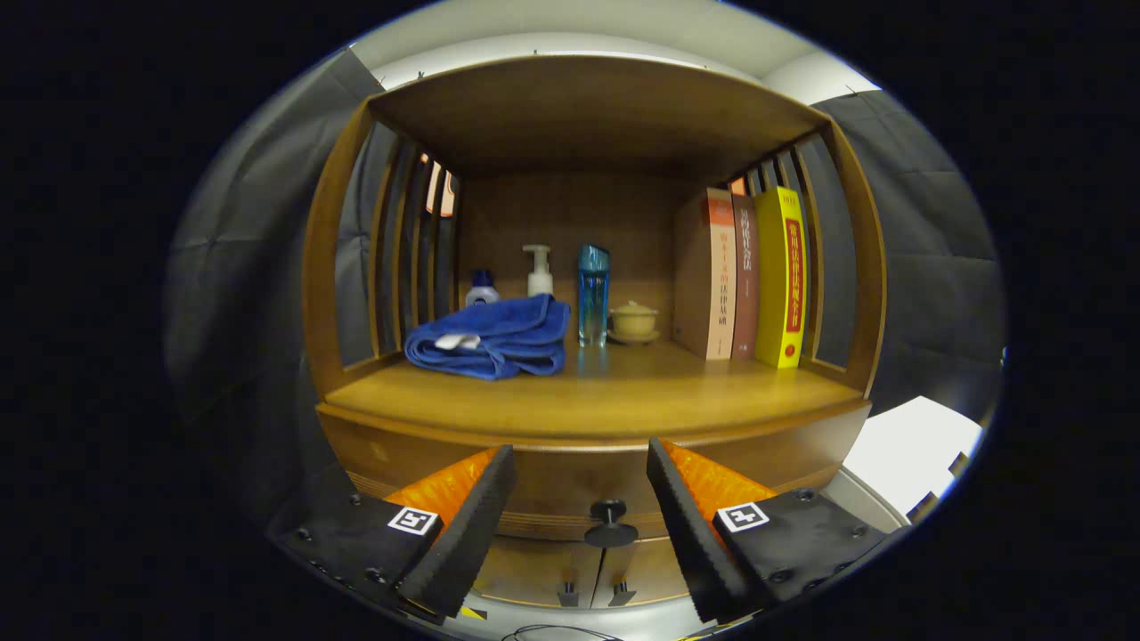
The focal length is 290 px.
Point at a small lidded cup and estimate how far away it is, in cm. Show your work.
Pixel: (633, 320)
Edges: (609, 322), (655, 322)
Apparent span = 655 - 609 = 46 px
Real span ≈ 7.8 cm
Distance = focal length × real span / apparent span = 290 × 7.8 / 46 = 49.2 cm
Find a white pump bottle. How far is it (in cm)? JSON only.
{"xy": [539, 270], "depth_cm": 50.9}
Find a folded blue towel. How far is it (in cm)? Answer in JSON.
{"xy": [494, 340], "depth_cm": 30.8}
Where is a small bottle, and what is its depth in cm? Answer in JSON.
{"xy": [482, 288], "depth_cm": 50.6}
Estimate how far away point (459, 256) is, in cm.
53.2
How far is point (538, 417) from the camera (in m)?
0.22
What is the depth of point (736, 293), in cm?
37.2
